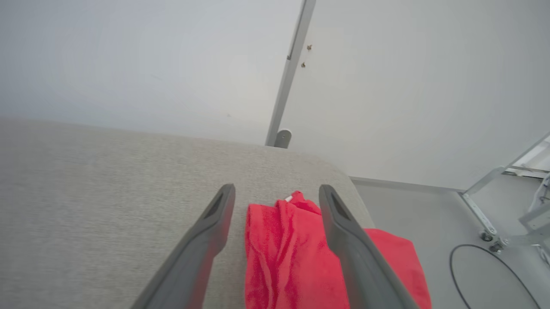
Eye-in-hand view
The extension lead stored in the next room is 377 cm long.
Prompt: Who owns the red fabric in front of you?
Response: Can't tell from the photo.

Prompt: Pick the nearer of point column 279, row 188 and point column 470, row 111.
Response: Point column 279, row 188.

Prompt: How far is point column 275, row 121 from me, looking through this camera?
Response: 0.500 meters.

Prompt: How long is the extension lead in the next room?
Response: The extension lead is 377 cm long.

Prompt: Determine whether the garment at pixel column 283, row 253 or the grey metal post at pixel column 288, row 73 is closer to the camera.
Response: The garment.

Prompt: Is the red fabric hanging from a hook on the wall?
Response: No, it is lying on the flat, greyish surface.

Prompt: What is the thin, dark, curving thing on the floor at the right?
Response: It looks like a cable lying on the floor.

